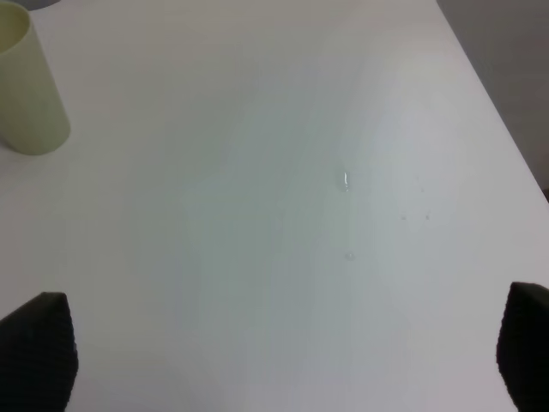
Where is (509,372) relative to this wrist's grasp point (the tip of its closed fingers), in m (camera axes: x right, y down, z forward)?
(0.049, 0.006, -0.001)

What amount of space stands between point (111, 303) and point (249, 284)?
10.0 cm

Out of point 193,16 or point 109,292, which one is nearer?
point 109,292

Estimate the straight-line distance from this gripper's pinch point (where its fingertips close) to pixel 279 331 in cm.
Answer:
24.7

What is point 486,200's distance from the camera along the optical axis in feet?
1.426

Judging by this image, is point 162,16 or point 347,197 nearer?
point 347,197

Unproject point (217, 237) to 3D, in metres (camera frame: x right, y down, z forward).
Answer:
(-0.044, 0.022, 0.410)

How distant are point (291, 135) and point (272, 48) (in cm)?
13.5

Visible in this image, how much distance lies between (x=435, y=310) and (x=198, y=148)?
9.59 inches

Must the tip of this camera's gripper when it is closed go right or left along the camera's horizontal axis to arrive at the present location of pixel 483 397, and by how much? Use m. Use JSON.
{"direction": "right", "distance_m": 0.131}

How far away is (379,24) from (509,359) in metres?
0.533

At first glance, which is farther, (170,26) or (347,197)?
(170,26)

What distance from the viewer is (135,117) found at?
0.495m

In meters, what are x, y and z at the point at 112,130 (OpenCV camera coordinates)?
(-0.148, -0.073, 0.483)

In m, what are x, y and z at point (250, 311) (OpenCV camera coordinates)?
(-0.016, 0.073, 0.371)

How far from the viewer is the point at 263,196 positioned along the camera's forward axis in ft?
1.430

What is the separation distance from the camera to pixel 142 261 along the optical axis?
1.301 feet

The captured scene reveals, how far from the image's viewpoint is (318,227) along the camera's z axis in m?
0.415

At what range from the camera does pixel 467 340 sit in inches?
14.16

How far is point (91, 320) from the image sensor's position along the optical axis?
367 mm

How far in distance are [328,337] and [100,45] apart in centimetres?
40.4

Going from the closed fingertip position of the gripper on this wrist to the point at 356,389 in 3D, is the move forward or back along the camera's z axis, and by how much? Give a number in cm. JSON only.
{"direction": "forward", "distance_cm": 21.8}

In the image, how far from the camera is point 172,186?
443mm

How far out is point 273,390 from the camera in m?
0.336

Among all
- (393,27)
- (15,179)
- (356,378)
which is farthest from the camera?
(393,27)

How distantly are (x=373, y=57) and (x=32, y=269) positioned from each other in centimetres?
38.9

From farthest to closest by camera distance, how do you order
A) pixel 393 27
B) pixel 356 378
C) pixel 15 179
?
1. pixel 393 27
2. pixel 15 179
3. pixel 356 378
